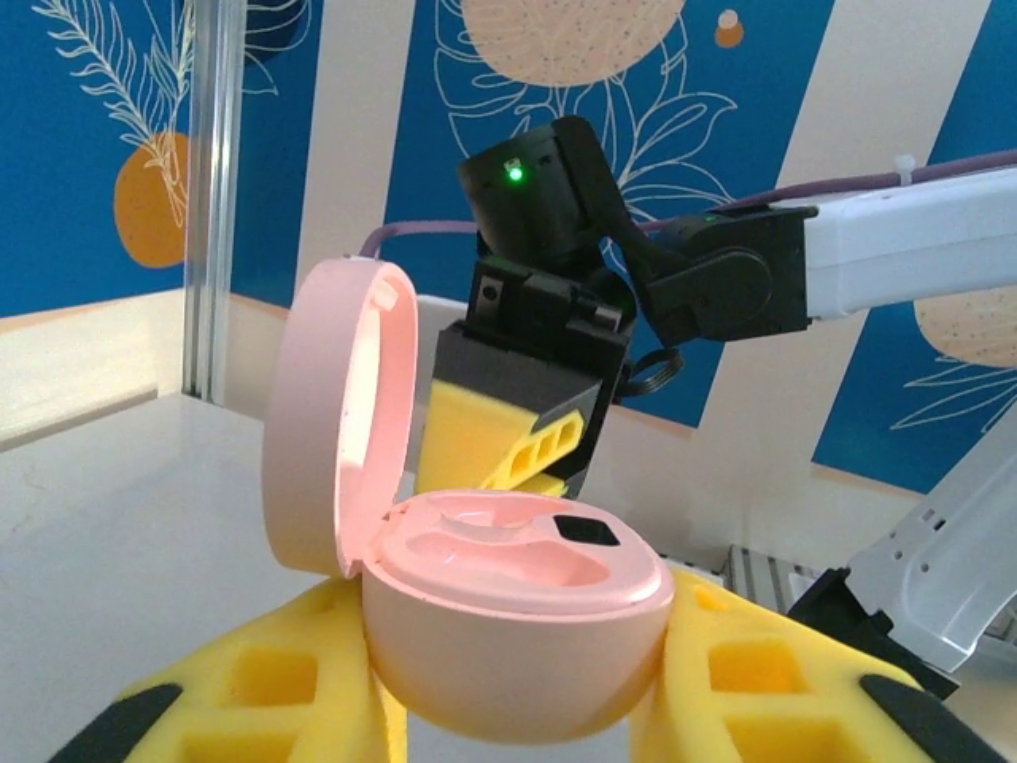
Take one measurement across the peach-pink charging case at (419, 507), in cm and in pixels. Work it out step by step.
Physical size: about 5.8 cm
Endpoints: (280, 352), (612, 722)
Size in pixels = sqrt((612 - 280)^2 + (722 - 352)^2) = 497 px
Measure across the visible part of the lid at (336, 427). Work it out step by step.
Physical size: about 4.1 cm
Endpoints: (317, 571), (360, 259)
Size in pixels = sqrt((360 - 317)^2 + (571 - 259)^2) = 315 px
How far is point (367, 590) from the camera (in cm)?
7.6
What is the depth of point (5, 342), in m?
0.60
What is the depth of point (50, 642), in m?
0.41
